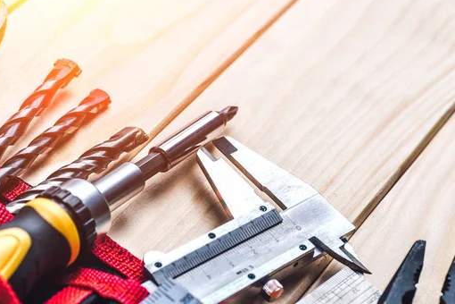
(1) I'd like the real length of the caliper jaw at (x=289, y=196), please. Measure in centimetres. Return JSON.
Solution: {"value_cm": 8.4}
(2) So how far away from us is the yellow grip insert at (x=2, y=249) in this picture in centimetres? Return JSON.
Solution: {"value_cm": 31.2}
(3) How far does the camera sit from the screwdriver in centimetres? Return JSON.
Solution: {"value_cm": 33.1}
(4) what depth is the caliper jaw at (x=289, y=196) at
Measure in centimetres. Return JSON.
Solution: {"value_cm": 37.9}
